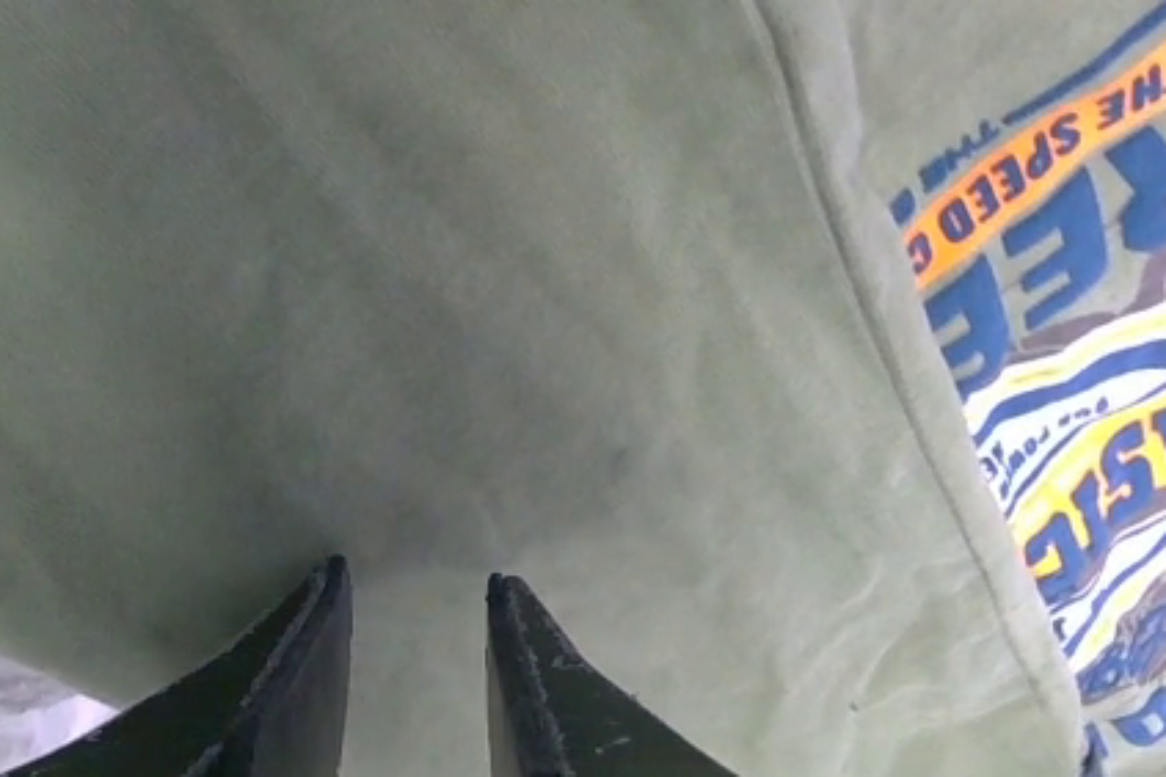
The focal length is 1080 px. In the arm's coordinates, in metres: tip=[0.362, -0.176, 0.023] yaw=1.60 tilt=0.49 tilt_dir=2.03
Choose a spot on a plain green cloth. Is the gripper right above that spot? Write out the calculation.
Plain green cloth: at (271, 155)
Spot straight below the gripper: (394, 556)
Error right in the image ≈ -0.011 m
Error up in the image ≈ 0.060 m
Image right, in the arm's axes = (cos(yaw), sin(yaw)) = (cos(1.60), sin(1.60)) = (-0.029, 1.000)
Image up, in the arm's axes = (-sin(yaw), cos(yaw)) = (-1.000, -0.029)
Move = error right × image right + error up × image up = -0.011 × (-0.029, 1.000) + 0.060 × (-1.000, -0.029) = (-0.060, -0.013) m
Target = tip + move = (0.362, -0.176) + (-0.060, -0.013) = (0.302, -0.189) m
Distance to move = √((-0.060)² + (-0.013)²) = 0.061 m
Lined up (within 0.02 m)? 0.061 ≥ 0.02, so no
